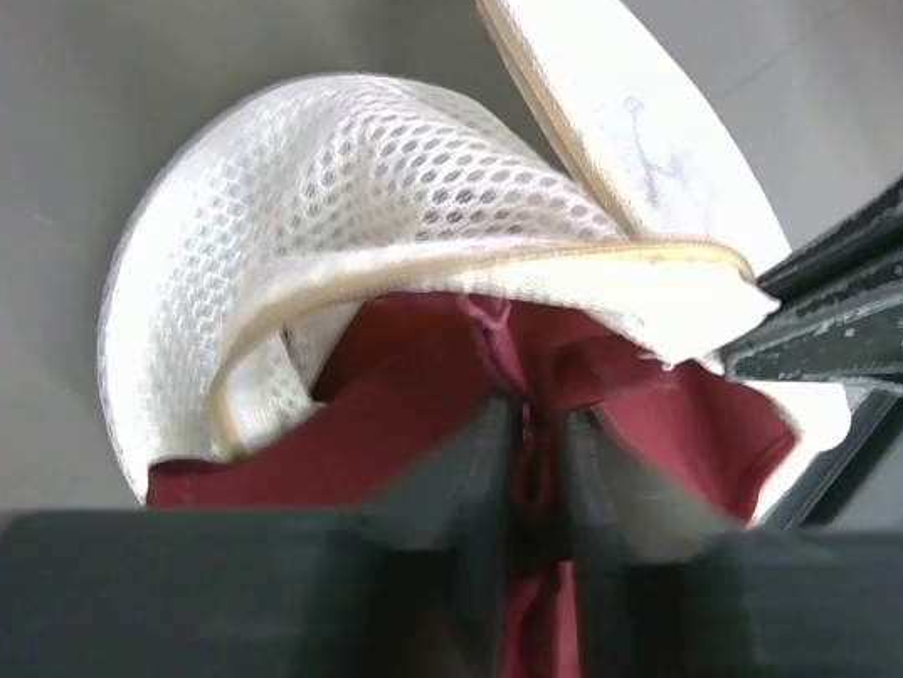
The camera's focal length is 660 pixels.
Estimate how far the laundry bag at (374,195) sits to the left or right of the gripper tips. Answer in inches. left by 1.3 in
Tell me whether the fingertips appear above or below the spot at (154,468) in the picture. above
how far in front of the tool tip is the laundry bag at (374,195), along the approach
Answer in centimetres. 2.5 cm
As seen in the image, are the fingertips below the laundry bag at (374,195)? yes
